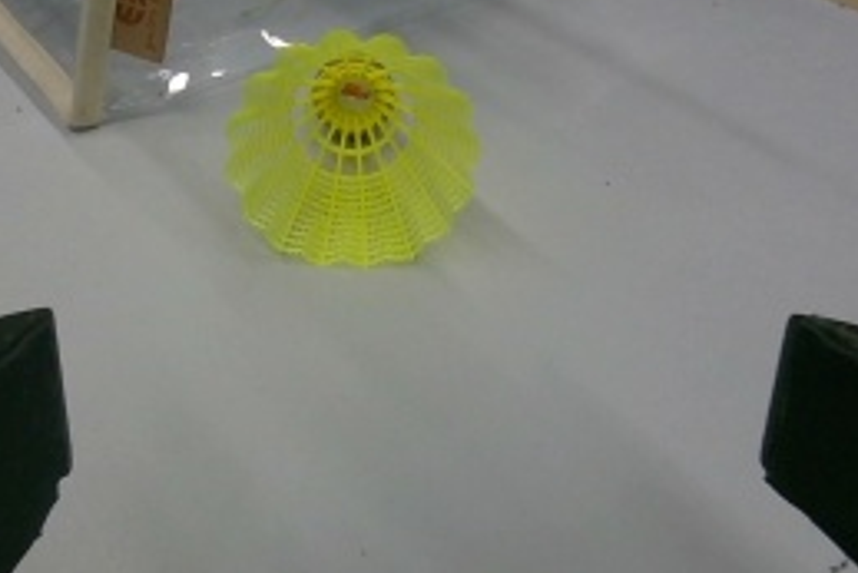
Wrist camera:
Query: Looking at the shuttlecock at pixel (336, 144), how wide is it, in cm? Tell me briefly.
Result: Approximately 6.4cm.
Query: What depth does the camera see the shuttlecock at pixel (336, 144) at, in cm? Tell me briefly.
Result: Depth: 20.0cm.
